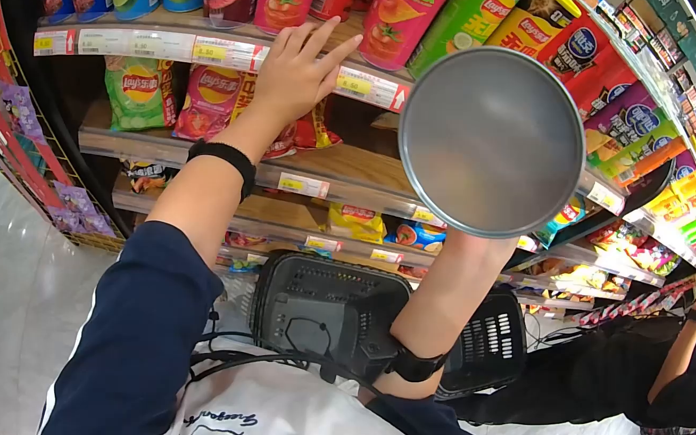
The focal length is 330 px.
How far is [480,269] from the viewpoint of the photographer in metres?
0.244

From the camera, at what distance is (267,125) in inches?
13.87

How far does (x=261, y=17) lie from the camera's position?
33.7cm

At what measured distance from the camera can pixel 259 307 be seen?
36.08 inches

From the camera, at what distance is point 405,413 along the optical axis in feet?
0.896

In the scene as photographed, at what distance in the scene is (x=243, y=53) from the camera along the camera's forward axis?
0.346m

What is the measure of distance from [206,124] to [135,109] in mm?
138

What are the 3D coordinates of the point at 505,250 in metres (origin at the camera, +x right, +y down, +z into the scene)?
(0.126, 0.025, 0.240)

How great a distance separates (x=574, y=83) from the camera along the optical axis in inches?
14.70

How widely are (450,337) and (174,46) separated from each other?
450 millimetres

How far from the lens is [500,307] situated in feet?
4.197

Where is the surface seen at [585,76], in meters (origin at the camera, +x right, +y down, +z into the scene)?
(0.344, -0.211, 0.354)

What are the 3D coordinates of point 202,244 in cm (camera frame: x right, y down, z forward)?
(-11.5, 2.0, 24.3)

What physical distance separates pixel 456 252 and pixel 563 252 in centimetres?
80.5

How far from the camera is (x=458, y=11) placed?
11.85 inches

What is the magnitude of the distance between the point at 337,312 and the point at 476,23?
1.208 m

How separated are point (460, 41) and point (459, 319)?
302 mm

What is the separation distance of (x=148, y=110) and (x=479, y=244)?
0.543 m
